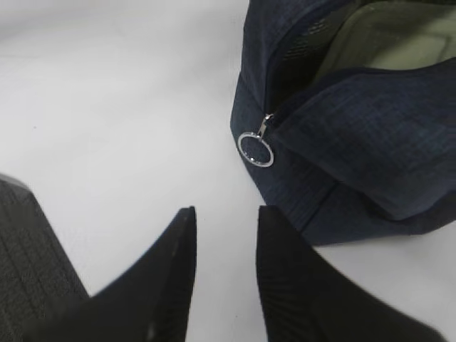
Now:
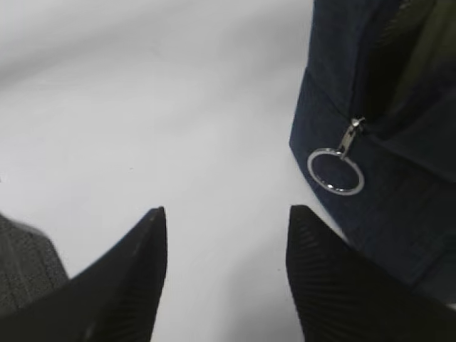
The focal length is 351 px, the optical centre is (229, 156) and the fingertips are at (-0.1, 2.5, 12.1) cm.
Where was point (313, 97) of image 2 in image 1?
[244, 94]
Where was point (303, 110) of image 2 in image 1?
[238, 103]
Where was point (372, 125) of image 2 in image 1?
[279, 123]
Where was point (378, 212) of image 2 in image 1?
[281, 179]
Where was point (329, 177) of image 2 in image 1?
[252, 153]
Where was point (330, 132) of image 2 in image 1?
[254, 121]
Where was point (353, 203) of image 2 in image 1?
[267, 173]
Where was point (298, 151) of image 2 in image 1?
[235, 133]
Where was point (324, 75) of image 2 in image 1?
[250, 80]
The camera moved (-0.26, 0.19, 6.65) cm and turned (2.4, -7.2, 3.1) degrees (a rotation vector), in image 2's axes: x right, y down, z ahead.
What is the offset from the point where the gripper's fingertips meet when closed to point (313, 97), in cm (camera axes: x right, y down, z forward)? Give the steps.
In image 1: (244, 94)
Lens distortion: small
Without the rotation = (244, 94) rotated by (-2.4, 7.2, -3.1) degrees = (285, 106)
Shift in x = 285 - 313 = -28 px
Pixels from centre = 285 - 229 = 56 px
Depth = (focal length * move right - pixels from centre * move ahead) / shift = (351 * (-0.26) - 56 * 6.65) / (-28) = (-91.26 - 372.4) / (-28) = -463.66 / (-28) = 16.6 cm
Right of the camera = (x - centre x) * depth / focal length = (313 - 229) * 16.6 / 351 = 4.0 cm
Down from the camera = (y - centre y) * depth / focal length = (97 - 156) * 16.6 / 351 = -2.8 cm
Offset = (right, down, depth) - fingertips = (4.0, -2.8, 16.6) - (-0.1, 2.5, 12.1) = (4.1, -5.3, 4.5) cm
Between the fingers? no
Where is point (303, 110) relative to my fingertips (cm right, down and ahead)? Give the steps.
In image 1: (238, 103)
Lens distortion: small
Without the rotation = (238, 103) rotated by (-2.4, 7.2, -3.1) degrees = (280, 116)
Shift in x = 280 - 303 = -23 px
Pixels from centre = 280 - 229 = 51 px
Depth = (focal length * move right - pixels from centre * move ahead) / shift = (351 * (-0.26) - 51 * 6.65) / (-23) = (-91.26 - 339.15) / (-23) = -430.41 / (-23) = 18.7 cm
Right of the camera = (x - centre x) * depth / focal length = (303 - 229) * 18.7 / 351 = 3.9 cm
Down from the camera = (y - centre y) * depth / focal length = (110 - 156) * 18.7 / 351 = -2.5 cm
Offset = (right, down, depth) - fingertips = (3.9, -2.5, 18.7) - (-0.1, 2.5, 12.1) = (4.0, -5.0, 6.6) cm
Between the fingers? no
